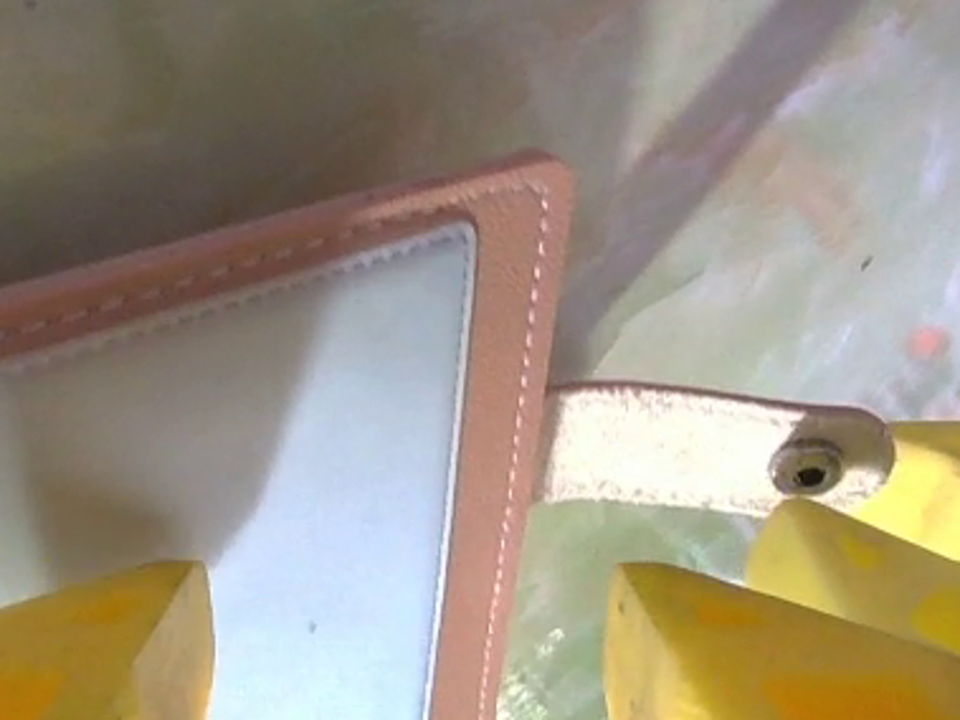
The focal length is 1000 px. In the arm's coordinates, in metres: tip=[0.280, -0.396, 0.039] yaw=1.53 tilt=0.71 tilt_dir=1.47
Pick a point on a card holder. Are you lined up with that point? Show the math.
Card holder: at (269, 391)
Going straight down, the gripper lands at: (331, 478)
Gap right in the image ≈ -0.006 m
Gap up in the image ≈ 0.014 m
Image right, in the arm's axes = (cos(yaw), sin(yaw)) = (cos(1.53), sin(1.53)) = (0.041, 0.999)
Image up, in the arm's axes = (-sin(yaw), cos(yaw)) = (-0.999, 0.041)
Move = gap right × image right + gap up × image up = -0.006 × (0.041, 0.999) + 0.014 × (-0.999, 0.041) = (-0.014, -0.005) m
Goal = tip + move = (0.280, -0.396) + (-0.014, -0.005) = (0.266, -0.401) m
Length of the move = √((-0.014)² + (-0.005)²) = 0.015 m
Lined up (within 0.02 m)? 0.015 < 0.02, so yes
